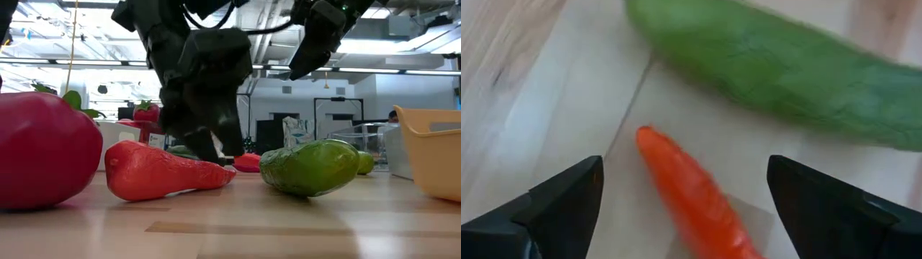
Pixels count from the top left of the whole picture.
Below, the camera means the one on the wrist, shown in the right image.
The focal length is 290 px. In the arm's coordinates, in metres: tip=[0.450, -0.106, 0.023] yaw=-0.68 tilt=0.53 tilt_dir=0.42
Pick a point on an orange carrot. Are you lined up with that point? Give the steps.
Orange carrot: pixel (696, 201)
Going straight down, the gripper lands at: (680, 169)
Offset right in the image ~ 0.006 m
Offset up in the image ~ -0.013 m
Image right, in the arm's axes = (cos(yaw), sin(yaw)) = (cos(-0.68), sin(-0.68)) = (0.778, -0.629)
Image up, in the arm's axes = (-sin(yaw), cos(yaw)) = (0.629, 0.778)
Move = offset right * image right + offset up * image up = 0.006 * (0.778, -0.629) + (-0.013) * (0.629, 0.778) = (-0.004, -0.014) m
Goal = tip + move = (0.450, -0.106) + (-0.004, -0.014) = (0.446, -0.120) m
Length of the move = sqrt((-0.004)**2 + (-0.014)**2) = 0.015 m
Lined up (within 0.02 m)? 0.015 < 0.02, so yes
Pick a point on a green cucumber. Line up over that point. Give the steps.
Green cucumber: pixel (788, 82)
Going straight down, the gripper lands at: (680, 169)
Offset right in the image ~ 0.039 m
Offset up in the image ~ 0.033 m
Image right, in the arm's axes = (cos(yaw), sin(yaw)) = (cos(-0.68), sin(-0.68)) = (0.778, -0.629)
Image up, in the arm's axes = (-sin(yaw), cos(yaw)) = (0.629, 0.778)
Move = offset right * image right + offset up * image up = 0.039 * (0.778, -0.629) + 0.033 * (0.629, 0.778) = (0.051, 0.001) m
Goal = tip + move = (0.450, -0.106) + (0.051, 0.001) = (0.501, -0.105) m
Length of the move = sqrt(0.051**2 + 0.001**2) = 0.051 m
Lined up to begin with (within 0.02 m)? 0.051 >= 0.02, so no
